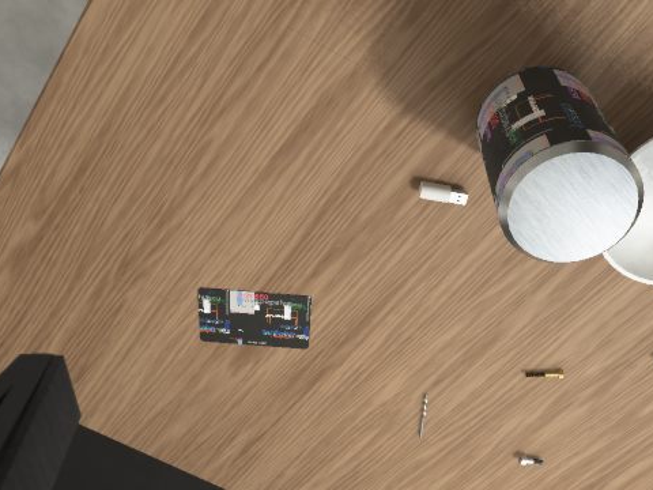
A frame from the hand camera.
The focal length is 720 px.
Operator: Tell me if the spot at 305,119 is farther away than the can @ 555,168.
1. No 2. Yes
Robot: 2
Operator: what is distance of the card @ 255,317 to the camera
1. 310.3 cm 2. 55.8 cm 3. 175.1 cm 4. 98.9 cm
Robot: 2
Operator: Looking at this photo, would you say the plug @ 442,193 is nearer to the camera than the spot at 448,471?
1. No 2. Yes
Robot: 2
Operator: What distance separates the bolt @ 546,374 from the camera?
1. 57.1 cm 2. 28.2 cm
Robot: 1
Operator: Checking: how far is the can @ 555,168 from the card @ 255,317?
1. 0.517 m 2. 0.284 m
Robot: 2
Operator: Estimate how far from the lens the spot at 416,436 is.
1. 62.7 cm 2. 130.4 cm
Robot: 1
